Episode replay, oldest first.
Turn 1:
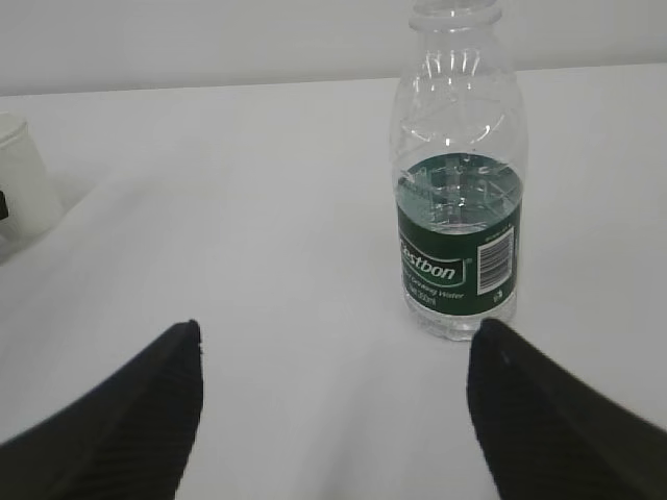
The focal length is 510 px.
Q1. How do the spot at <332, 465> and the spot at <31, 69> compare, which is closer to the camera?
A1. I'd say the spot at <332, 465>.

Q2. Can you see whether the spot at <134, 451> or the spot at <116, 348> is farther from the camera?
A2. It's the spot at <116, 348>.

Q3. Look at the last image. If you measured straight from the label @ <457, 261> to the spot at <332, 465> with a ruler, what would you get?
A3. Best guess: 10.7 centimetres.

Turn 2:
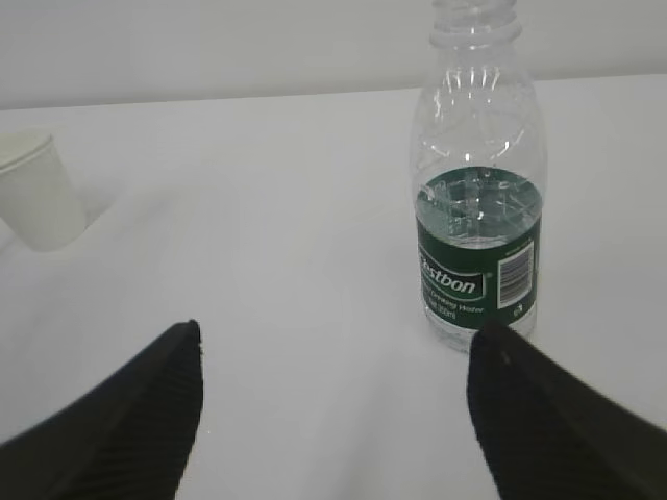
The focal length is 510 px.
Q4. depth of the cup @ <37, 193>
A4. Its depth is about 39.1 centimetres.

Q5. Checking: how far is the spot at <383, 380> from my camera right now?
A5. Estimated at 26.9 centimetres.

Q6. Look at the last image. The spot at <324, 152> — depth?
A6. About 47.0 centimetres from the camera.

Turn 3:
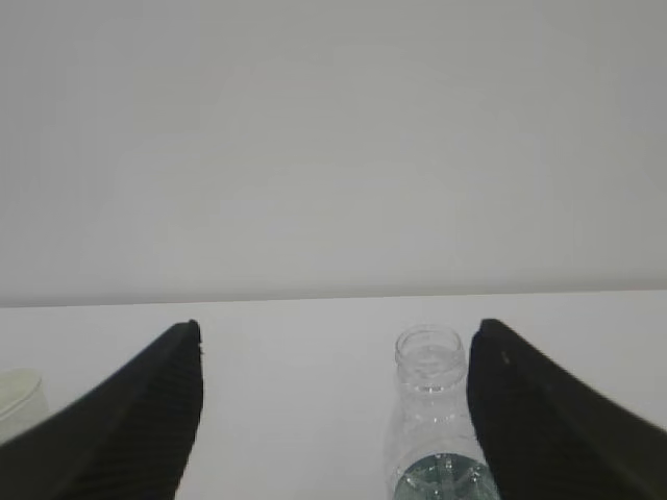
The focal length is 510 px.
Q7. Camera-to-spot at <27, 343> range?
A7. Depth: 60.2 centimetres.

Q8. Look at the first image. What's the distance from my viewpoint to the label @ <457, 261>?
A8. Close to 23.4 centimetres.

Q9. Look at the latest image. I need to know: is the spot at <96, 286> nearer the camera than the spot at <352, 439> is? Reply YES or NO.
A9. NO

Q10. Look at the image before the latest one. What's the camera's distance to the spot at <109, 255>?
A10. About 40.3 centimetres from the camera.

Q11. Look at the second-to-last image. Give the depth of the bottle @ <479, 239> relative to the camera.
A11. It's roughly 22.4 centimetres from the lens.

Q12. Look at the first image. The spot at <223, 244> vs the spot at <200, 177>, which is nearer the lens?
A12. Closer: the spot at <223, 244>

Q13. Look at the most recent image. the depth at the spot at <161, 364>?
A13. Roughly 9.7 centimetres from the viewpoint.

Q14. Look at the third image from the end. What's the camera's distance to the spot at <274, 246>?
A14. Its depth is about 35.7 centimetres.

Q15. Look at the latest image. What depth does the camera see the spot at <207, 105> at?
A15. 49.7 centimetres or so.

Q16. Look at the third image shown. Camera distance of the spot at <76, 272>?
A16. Depth: 63.5 centimetres.

